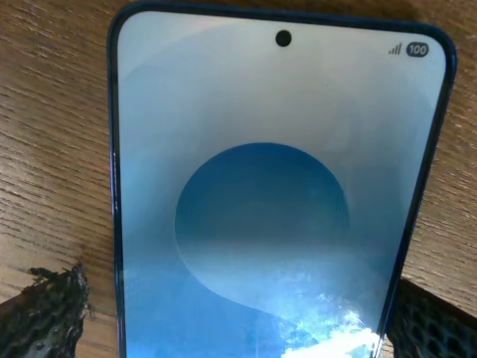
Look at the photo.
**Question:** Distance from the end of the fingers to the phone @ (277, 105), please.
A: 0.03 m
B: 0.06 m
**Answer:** B

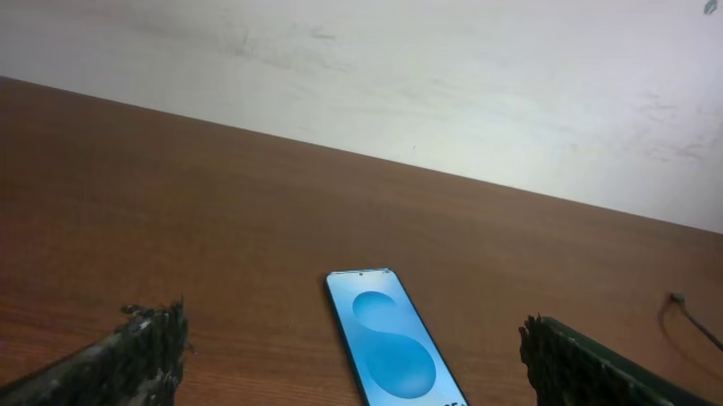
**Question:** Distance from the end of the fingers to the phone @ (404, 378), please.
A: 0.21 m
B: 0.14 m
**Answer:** A

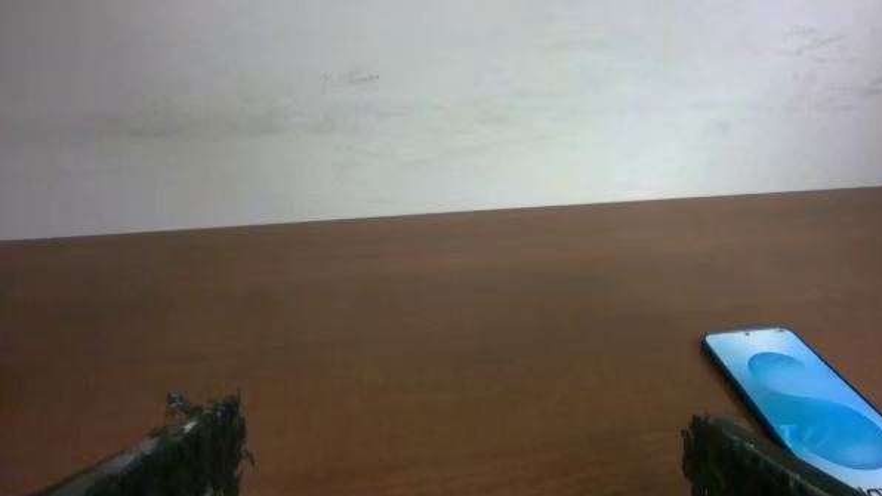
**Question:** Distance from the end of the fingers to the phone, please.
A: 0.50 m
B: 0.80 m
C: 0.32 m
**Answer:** C

